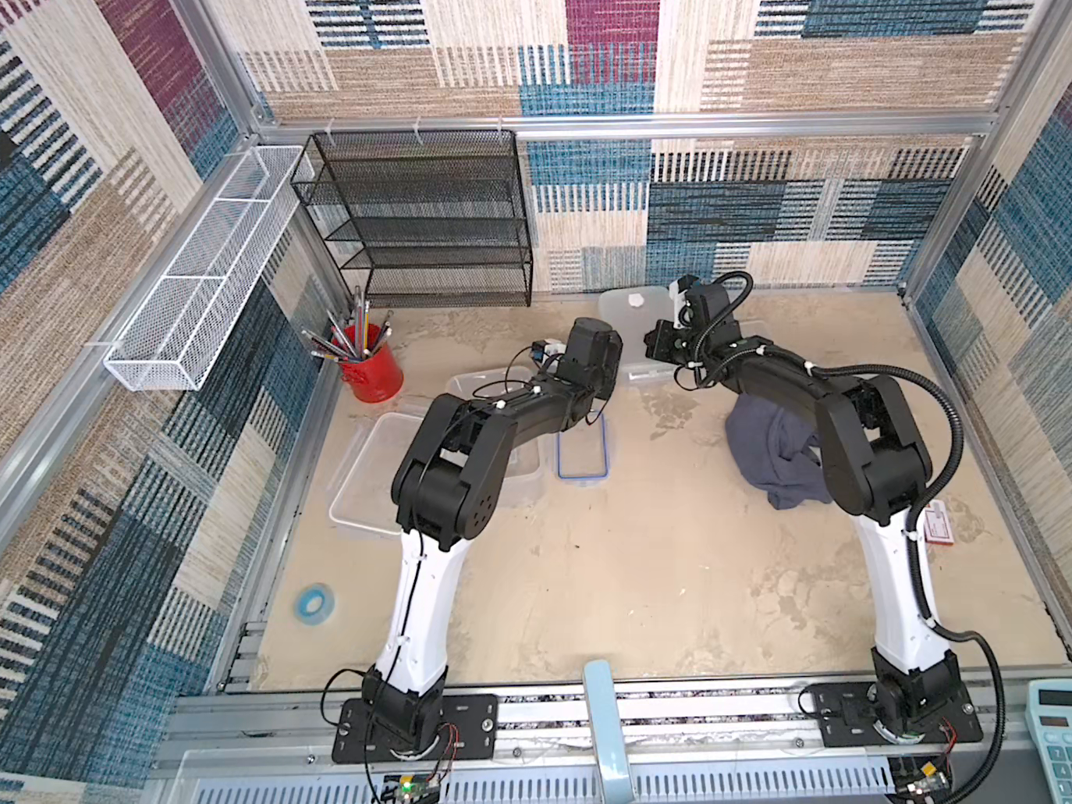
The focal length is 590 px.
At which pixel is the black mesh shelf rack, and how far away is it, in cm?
(421, 213), 110.8 cm
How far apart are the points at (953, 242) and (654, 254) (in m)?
0.567
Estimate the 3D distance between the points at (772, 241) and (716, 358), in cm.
47.3
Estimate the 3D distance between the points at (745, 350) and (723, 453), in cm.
27.0
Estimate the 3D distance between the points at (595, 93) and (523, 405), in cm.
53.7
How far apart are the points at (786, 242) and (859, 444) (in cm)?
67.5
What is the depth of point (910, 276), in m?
1.223
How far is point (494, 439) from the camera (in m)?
0.590
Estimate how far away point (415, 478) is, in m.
0.587
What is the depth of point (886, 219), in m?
1.138
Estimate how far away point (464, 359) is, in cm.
112.7
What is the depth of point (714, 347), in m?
0.849
